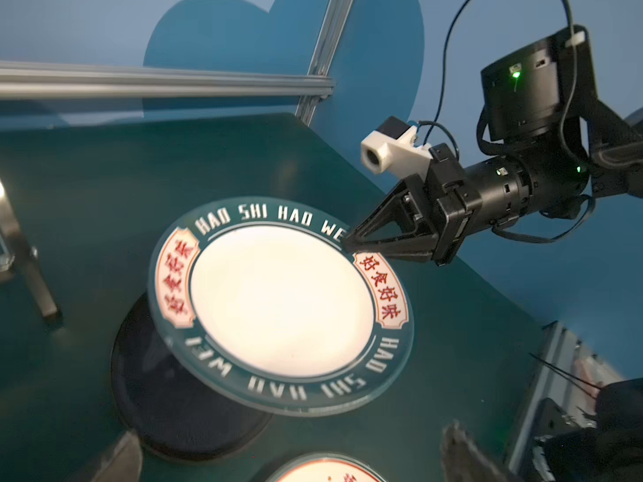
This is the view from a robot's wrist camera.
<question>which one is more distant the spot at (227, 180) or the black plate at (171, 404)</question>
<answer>spot at (227, 180)</answer>
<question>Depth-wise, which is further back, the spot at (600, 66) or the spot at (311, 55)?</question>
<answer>spot at (311, 55)</answer>
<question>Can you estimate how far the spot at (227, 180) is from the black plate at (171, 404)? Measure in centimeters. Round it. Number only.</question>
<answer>35</answer>
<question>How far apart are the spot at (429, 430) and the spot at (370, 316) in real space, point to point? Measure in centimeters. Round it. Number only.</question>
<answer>20</answer>
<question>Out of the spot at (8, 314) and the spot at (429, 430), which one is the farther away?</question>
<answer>spot at (429, 430)</answer>
